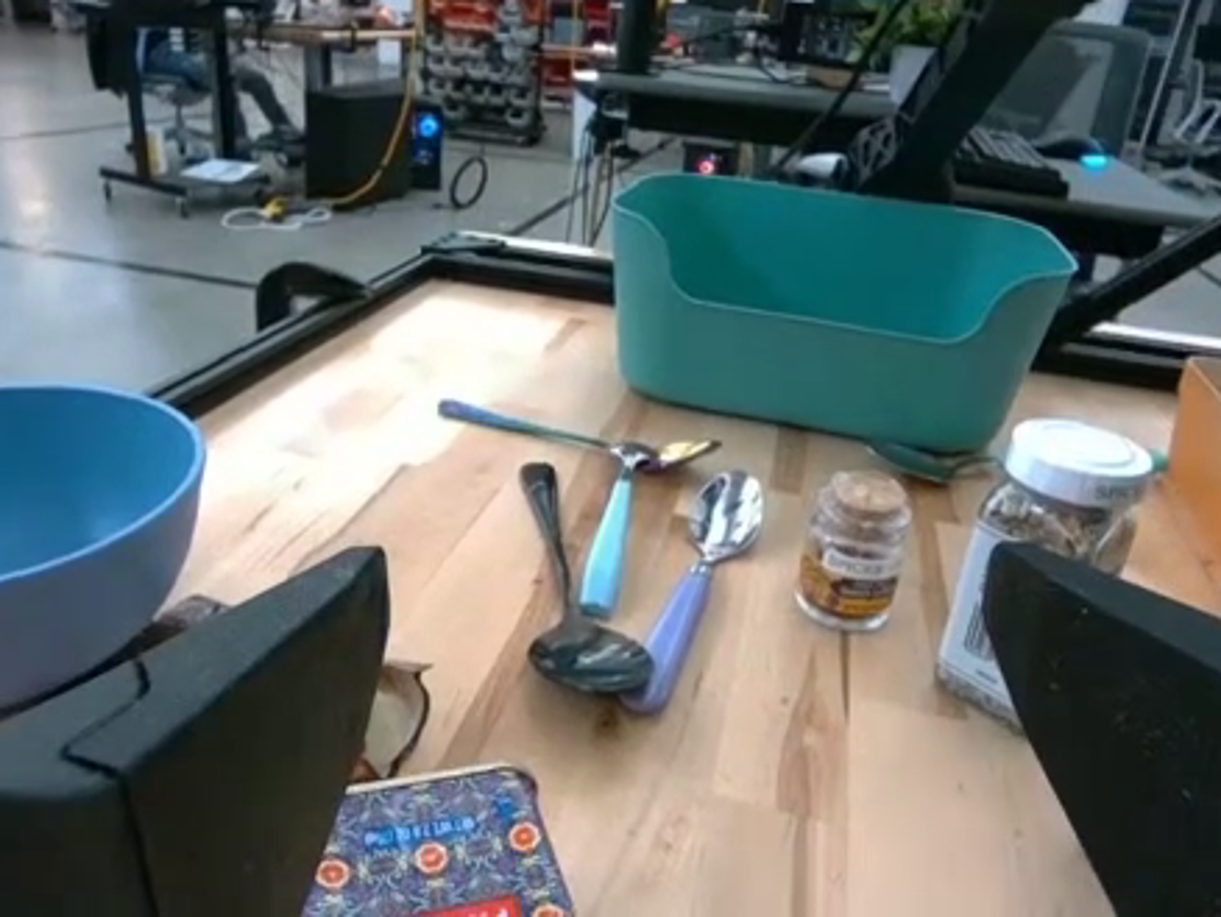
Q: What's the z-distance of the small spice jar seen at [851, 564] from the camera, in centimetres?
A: 35.8 cm.
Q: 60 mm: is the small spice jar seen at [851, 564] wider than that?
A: No.
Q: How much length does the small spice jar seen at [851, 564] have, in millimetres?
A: 64 mm.
